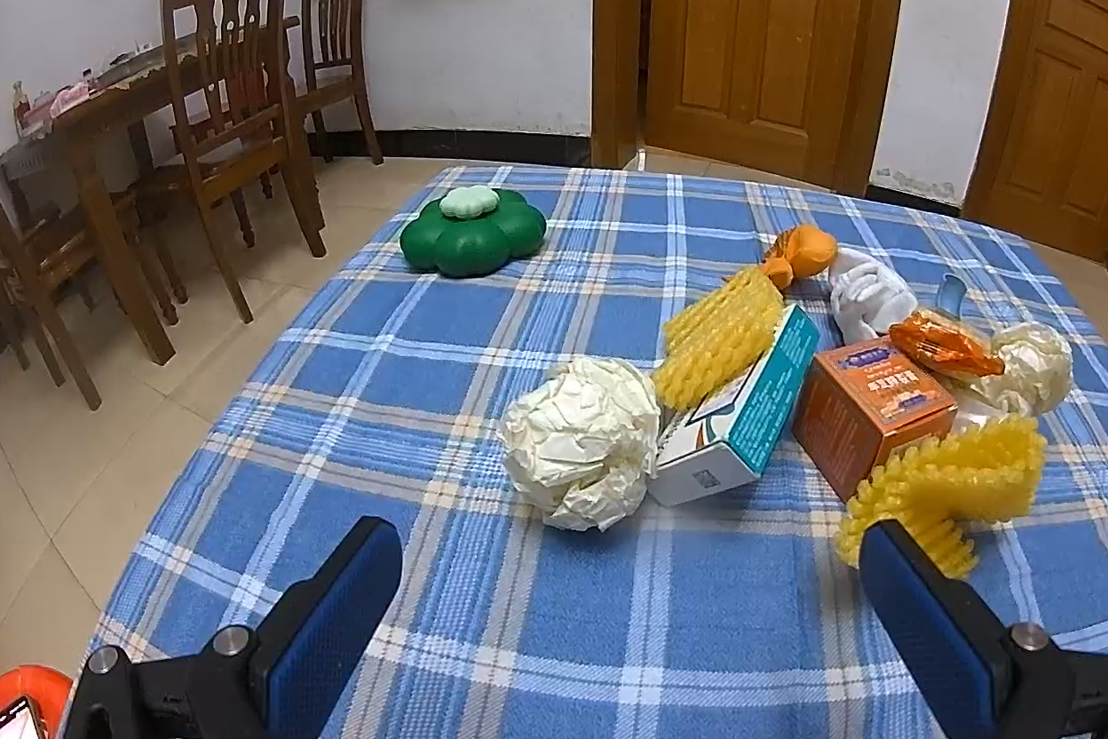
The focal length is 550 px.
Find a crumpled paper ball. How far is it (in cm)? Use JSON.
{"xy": [580, 440], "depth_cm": 16.5}
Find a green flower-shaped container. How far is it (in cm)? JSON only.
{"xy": [473, 235], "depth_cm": 31.6}
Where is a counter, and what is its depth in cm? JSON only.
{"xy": [642, 666], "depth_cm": 15.6}
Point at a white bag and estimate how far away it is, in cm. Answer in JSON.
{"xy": [868, 297], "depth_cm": 24.8}
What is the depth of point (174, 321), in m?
1.216
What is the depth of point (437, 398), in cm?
24.5
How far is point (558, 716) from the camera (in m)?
0.142
